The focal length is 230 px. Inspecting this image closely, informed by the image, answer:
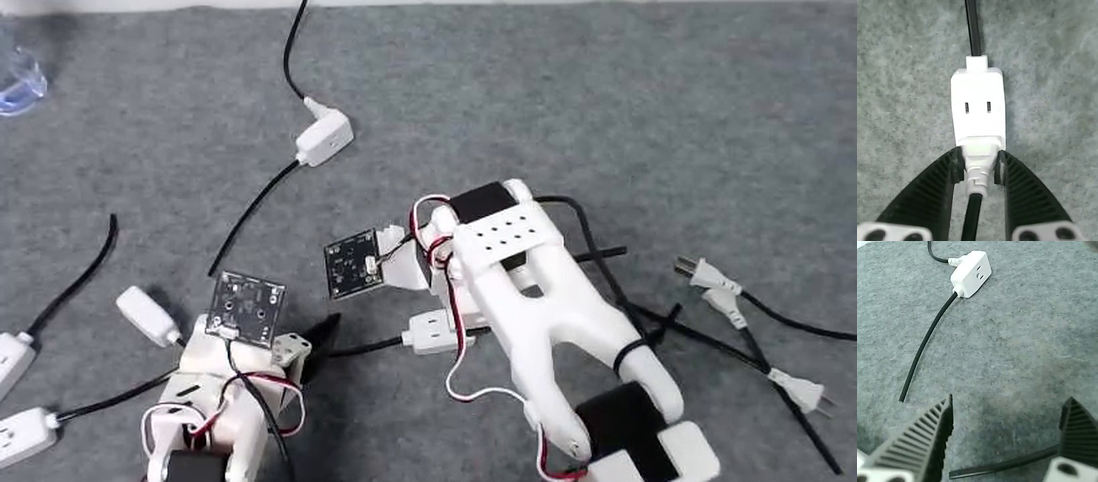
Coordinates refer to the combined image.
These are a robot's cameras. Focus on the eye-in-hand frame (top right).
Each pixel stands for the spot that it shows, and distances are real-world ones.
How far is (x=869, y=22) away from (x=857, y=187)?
0.119 metres

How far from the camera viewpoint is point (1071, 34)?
0.390 ft

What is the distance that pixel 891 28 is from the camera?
12.6cm

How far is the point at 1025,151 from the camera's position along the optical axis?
0.505ft

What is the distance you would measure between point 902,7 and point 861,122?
0.077 m

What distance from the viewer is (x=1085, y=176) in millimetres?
160

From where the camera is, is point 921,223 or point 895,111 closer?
point 921,223

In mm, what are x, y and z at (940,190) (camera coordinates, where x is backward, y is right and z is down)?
(-98, -15, 30)

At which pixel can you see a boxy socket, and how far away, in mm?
[978,108], 126 mm

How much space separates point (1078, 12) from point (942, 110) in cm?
9.4

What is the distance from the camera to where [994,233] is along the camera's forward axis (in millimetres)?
192

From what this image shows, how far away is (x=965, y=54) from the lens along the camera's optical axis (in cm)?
12.9

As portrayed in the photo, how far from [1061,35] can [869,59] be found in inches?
4.25

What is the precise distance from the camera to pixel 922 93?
0.141 m

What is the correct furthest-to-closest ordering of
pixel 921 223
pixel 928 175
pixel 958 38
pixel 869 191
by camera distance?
pixel 869 191, pixel 958 38, pixel 928 175, pixel 921 223

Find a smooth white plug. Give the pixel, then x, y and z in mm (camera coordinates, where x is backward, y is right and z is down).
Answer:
(978, 149), at (-128, 0, 17)

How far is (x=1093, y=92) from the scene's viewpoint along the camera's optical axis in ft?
0.432

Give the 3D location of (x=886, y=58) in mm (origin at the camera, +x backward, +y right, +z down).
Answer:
(-133, -51, -35)

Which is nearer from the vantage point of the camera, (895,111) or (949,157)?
(949,157)
